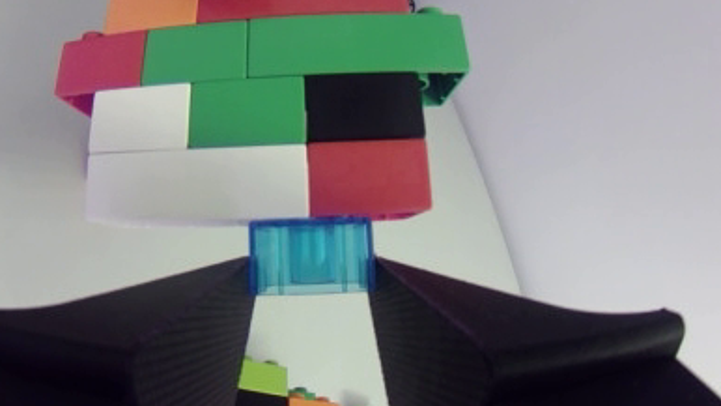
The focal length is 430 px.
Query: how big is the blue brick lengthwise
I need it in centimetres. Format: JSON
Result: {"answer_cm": 3.1}
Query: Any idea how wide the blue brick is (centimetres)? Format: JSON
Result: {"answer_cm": 1.9}
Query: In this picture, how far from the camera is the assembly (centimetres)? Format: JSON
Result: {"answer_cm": 11.1}
